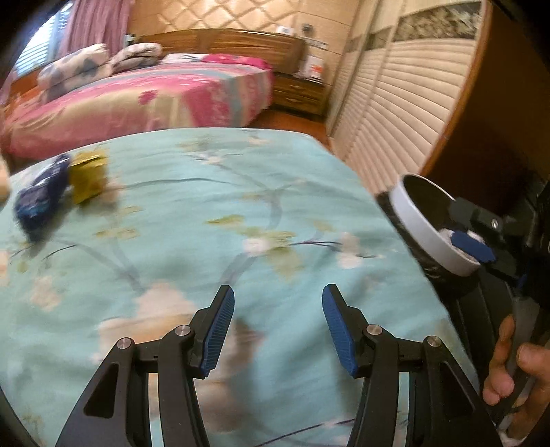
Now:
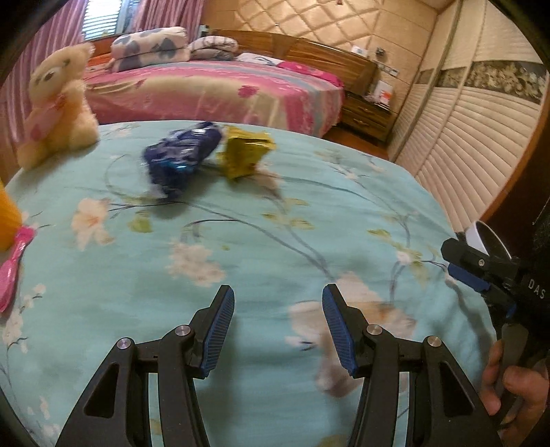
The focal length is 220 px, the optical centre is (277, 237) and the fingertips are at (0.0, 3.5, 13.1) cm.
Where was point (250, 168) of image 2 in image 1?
[94, 188]
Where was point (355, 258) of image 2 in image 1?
[171, 261]
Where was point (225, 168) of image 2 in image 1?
[76, 195]
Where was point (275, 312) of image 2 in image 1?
[88, 331]
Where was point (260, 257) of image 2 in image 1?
[83, 278]
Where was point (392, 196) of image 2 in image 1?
[266, 170]
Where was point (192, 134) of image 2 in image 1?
[48, 173]
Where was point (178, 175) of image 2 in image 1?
[32, 218]
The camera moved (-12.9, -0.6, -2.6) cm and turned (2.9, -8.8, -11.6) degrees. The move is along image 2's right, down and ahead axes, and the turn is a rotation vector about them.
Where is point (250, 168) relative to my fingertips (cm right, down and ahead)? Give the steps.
In image 1: (94, 188)
Lens distortion: too large to triangulate
Estimated depth ~ 23.3 cm
Right of the camera ~ -3.1 cm
Down from the camera ~ -7.6 cm
From the fingertips = (right, down, depth) - fingertips = (-3.1, -7.6, 23.3) - (0.0, 3.5, 13.1) = (-3.1, -11.1, 10.2) cm
Would closing now pinch that exact spot? no
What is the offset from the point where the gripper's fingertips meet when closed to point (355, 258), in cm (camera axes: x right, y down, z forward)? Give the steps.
In image 1: (171, 261)
Lens distortion: small
Without the rotation = (171, 261) rotated by (-2.9, 8.8, 11.6) degrees = (206, 253)
Disparity in x = 206 - 355 = -149 px
Pixels from centre = 206 - 277 = -71 px
Depth = (focal length * move right - pixels from centre * move ahead) / disparity = (220 * (-12.9) - (-71) * (-2.6)) / (-149) = (-2838 - 184.6) / (-149) = -3022.6 / (-149) = 20.3 cm
Right of the camera ~ 7.5 cm
Down from the camera ~ 2.0 cm
From the fingertips = (right, down, depth) - fingertips = (7.5, 2.0, 20.3) - (0.0, 3.5, 13.1) = (7.5, -1.5, 7.2) cm
Would closing now pinch that exact spot? no
